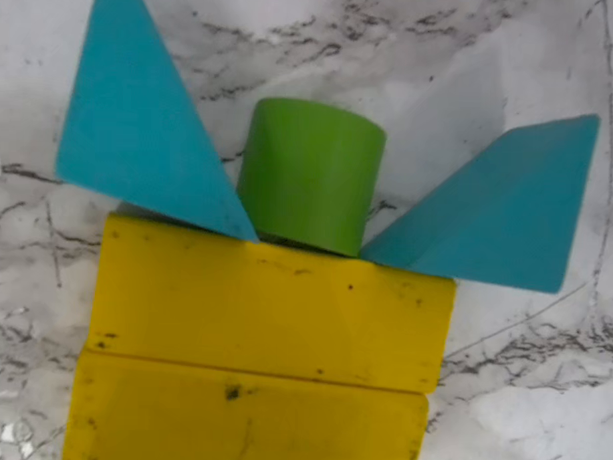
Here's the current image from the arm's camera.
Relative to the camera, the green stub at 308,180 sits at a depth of 0.105 meters.
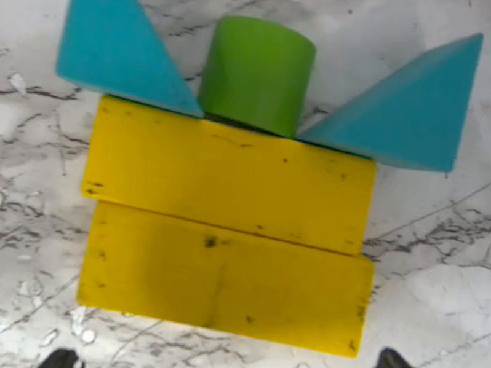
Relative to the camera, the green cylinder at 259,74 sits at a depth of 0.128 meters.
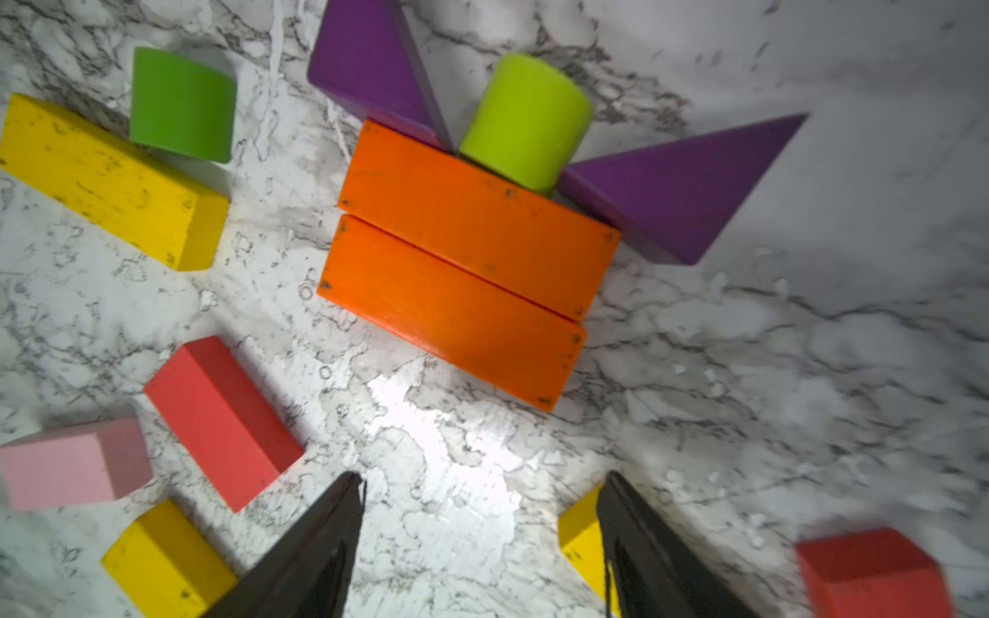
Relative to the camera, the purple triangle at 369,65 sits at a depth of 0.095 meters.
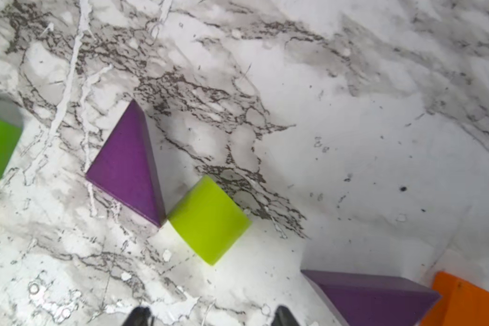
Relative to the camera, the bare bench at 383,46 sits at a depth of 0.189 meters.
